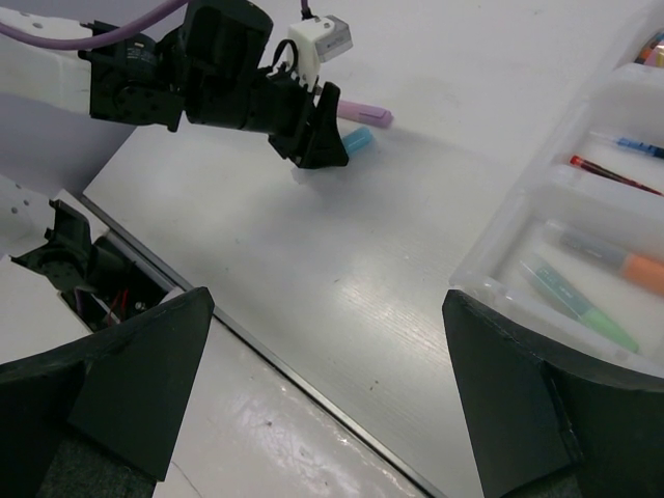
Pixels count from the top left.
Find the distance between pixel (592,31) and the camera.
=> 19.2 inches
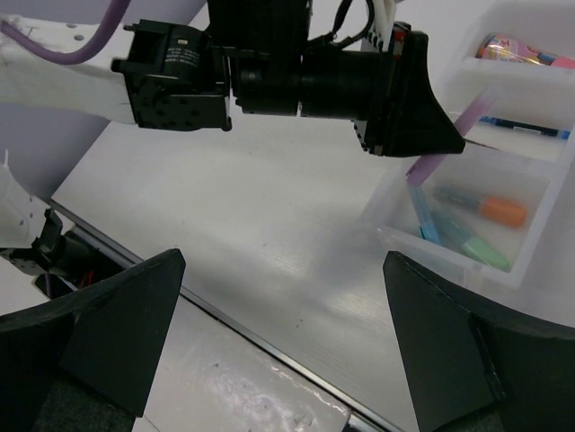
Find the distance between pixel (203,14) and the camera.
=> 35.3 inches
